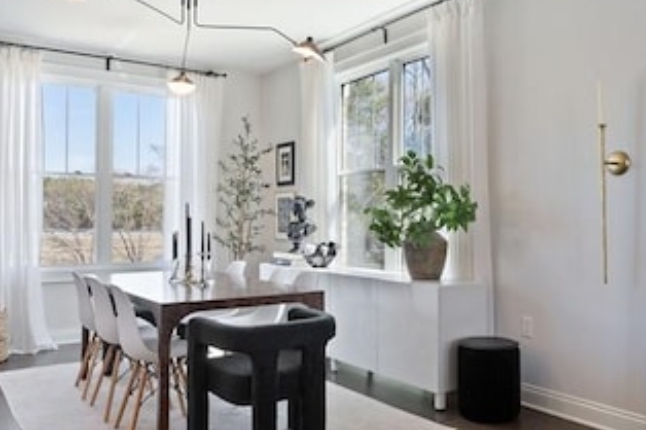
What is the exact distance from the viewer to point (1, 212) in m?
5.68

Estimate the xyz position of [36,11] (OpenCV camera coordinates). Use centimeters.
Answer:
(-221, -158, 519)

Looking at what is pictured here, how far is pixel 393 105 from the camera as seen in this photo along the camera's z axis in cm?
505

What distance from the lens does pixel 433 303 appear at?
3805 mm

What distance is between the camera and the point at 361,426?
342 centimetres

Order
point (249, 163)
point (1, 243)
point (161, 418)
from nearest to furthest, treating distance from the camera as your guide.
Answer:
point (161, 418)
point (1, 243)
point (249, 163)

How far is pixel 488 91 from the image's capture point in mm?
4114

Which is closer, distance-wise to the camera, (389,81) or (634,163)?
(634,163)

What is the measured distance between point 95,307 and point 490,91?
9.32 ft

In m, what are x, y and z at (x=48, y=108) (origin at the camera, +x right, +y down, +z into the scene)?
(-2.55, -0.99, 6.21)

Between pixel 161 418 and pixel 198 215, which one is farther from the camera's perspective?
pixel 198 215

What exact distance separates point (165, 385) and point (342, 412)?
3.89ft

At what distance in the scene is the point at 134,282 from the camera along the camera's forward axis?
3.96m

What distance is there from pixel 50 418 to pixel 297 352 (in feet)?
5.17

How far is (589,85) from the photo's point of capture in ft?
11.3

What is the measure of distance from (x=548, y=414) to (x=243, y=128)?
15.1 feet

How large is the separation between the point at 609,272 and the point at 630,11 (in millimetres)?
1425

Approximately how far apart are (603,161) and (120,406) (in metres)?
3.15

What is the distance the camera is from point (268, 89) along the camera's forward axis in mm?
6980

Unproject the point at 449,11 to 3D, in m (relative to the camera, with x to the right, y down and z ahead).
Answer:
(0.89, -1.40, 4.28)

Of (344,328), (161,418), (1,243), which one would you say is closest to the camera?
(161,418)

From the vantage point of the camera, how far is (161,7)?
16.3 feet
